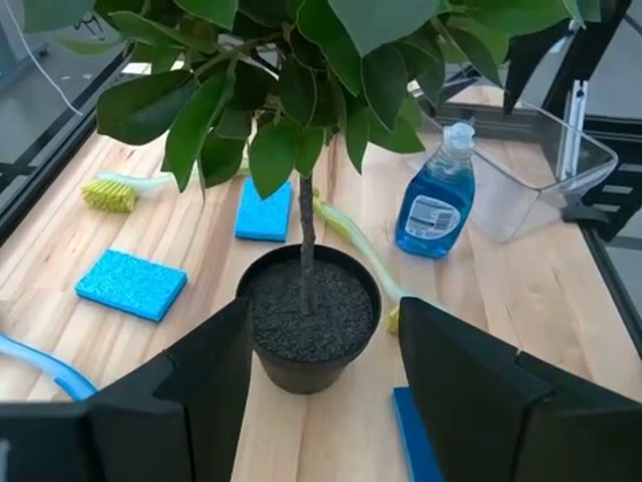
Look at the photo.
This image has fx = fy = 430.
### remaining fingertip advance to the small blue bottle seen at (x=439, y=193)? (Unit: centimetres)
about 35.5 cm

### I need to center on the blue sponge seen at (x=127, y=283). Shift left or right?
left

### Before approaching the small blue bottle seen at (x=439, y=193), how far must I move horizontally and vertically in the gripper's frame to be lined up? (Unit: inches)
right 5.8 in / down 2.0 in

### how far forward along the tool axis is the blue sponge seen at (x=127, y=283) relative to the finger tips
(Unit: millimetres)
about 331 mm

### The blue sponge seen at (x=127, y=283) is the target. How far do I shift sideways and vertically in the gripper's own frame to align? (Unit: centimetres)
left 18.8 cm / down 14.4 cm

